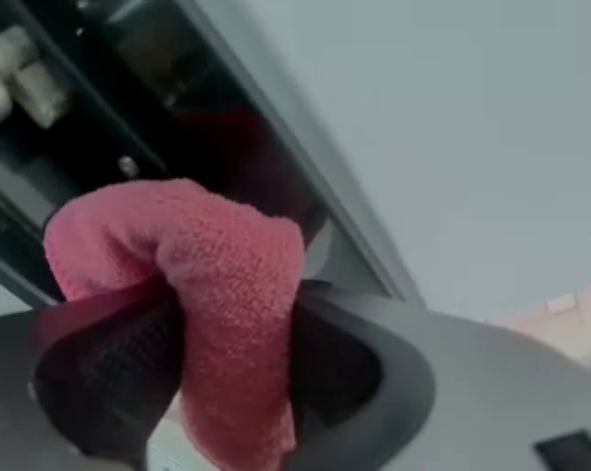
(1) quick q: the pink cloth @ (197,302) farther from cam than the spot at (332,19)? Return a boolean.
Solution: True
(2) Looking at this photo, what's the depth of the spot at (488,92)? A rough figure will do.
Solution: 74 mm
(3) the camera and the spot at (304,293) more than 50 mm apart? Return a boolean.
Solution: True
